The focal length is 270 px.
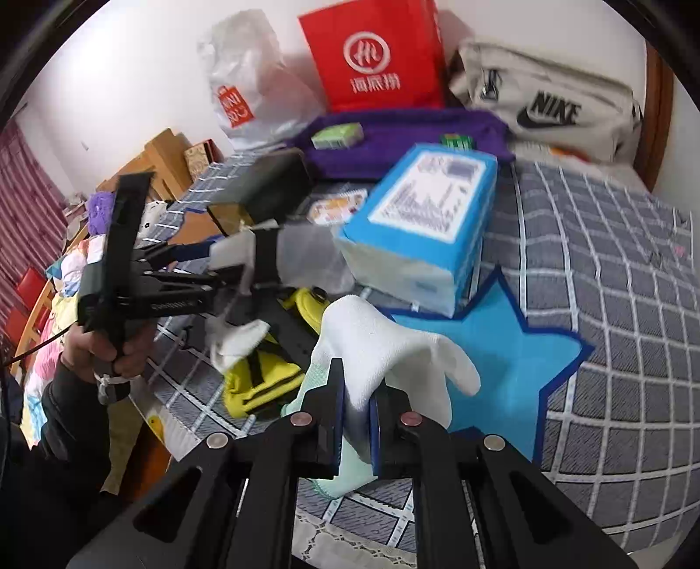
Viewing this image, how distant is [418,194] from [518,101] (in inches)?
12.73

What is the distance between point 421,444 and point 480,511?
2.7 centimetres

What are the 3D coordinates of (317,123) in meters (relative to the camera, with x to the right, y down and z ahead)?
(-0.075, -0.340, 0.441)

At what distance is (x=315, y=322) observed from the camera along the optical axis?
180 mm

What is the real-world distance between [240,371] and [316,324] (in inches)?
2.74

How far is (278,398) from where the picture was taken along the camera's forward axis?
0.559 feet

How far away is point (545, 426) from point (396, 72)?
1.715ft

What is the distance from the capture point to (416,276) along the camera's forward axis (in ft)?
0.574

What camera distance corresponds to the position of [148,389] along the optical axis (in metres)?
0.210

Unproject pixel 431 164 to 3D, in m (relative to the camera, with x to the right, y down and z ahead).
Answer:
(0.068, -0.120, 0.214)

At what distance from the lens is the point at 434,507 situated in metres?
0.044

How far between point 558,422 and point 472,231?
0.143m

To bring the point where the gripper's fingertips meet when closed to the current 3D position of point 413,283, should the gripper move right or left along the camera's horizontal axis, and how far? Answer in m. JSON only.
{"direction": "right", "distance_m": 0.039}

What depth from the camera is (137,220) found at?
0.137 metres

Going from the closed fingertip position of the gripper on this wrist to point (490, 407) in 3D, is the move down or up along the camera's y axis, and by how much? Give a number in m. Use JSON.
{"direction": "down", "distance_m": 0.032}

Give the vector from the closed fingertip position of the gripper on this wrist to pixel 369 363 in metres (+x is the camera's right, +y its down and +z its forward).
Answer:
(0.004, -0.011, -0.029)

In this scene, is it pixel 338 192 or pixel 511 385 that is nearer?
pixel 511 385

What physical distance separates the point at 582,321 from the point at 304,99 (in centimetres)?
58.0

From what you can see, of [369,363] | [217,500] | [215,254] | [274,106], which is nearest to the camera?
[217,500]

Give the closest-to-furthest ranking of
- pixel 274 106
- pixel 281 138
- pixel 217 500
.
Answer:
pixel 217 500, pixel 274 106, pixel 281 138

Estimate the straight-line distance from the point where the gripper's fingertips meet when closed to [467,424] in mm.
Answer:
79

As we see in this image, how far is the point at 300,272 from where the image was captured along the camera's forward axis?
0.222 metres

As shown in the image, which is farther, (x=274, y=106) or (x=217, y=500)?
(x=274, y=106)

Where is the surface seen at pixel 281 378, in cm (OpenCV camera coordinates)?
(-5.1, 5.5, 17.5)

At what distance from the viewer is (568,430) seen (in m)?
0.116

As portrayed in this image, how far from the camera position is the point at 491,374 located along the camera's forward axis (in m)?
0.157

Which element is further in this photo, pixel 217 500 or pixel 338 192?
pixel 338 192
